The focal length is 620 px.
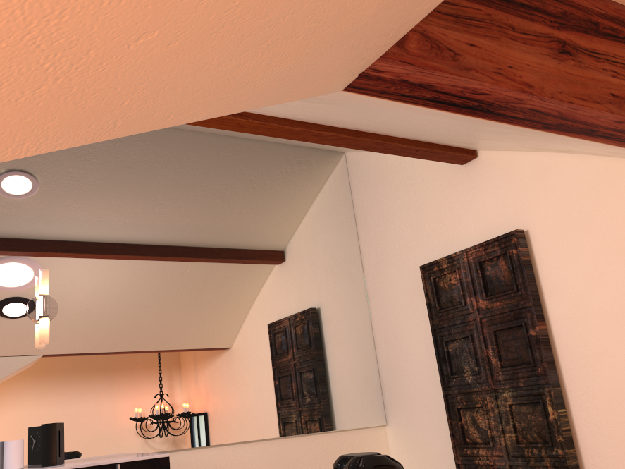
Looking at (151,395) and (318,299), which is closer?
(151,395)

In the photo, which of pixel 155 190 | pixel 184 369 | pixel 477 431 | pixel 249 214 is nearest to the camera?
pixel 477 431

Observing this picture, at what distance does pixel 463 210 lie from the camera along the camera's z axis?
3.05 metres

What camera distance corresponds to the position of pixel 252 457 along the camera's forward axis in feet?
9.92

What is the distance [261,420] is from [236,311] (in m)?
0.57

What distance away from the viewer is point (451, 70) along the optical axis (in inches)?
48.9

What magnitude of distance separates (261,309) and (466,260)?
1.09m

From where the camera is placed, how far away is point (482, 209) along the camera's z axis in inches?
116

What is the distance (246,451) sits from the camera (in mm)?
3018

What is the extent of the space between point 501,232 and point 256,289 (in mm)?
1282

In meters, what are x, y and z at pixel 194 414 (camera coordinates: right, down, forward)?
(-0.56, 0.86, 2.93)

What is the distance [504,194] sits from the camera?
2.84 metres

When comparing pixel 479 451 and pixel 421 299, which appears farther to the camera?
pixel 421 299

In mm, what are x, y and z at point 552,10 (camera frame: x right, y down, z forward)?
(569, -529, 1523)

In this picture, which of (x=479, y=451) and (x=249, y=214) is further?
(x=249, y=214)

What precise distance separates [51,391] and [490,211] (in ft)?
6.92

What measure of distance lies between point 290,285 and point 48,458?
151cm

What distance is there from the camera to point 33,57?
0.44 meters

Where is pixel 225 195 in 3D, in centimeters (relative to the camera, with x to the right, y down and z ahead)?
(-47, -21, 342)

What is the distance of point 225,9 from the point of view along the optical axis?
0.56m

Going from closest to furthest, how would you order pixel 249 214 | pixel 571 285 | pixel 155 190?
pixel 571 285 → pixel 155 190 → pixel 249 214

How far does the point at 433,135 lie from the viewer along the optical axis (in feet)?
8.17

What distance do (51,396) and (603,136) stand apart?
7.64 feet
